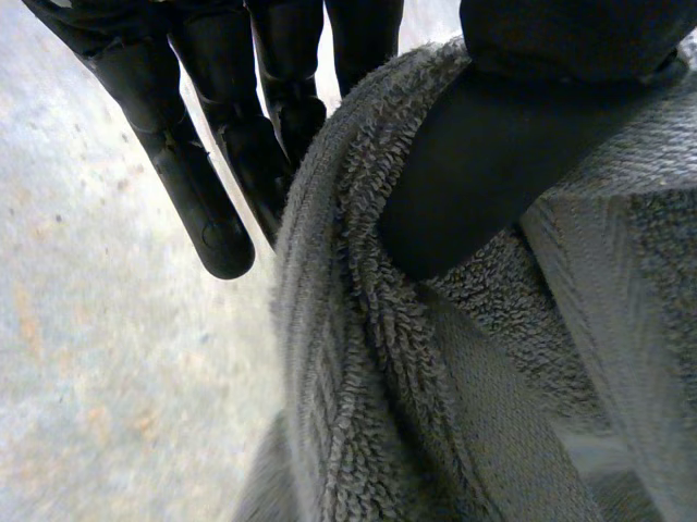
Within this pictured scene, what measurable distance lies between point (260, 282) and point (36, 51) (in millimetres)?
523

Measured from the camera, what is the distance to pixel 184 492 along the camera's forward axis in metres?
0.588

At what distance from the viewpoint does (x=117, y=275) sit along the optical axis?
641 mm

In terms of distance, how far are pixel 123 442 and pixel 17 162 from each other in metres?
0.448

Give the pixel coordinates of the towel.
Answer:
(359,360)

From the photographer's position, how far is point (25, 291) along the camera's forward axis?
602 mm

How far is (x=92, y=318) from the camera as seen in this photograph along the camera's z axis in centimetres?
61.7

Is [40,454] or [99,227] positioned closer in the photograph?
[40,454]

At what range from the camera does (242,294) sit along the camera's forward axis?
68.6cm

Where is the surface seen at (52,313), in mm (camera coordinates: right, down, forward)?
(-423, 70, 604)

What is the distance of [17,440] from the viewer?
1.821 ft

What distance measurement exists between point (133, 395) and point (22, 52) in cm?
57.6

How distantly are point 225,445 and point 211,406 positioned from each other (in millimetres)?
60

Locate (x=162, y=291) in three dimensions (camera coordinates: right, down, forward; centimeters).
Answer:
(-28.6, 4.2, 65.3)

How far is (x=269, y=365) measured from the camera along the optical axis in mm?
667

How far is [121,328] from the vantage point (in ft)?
2.046
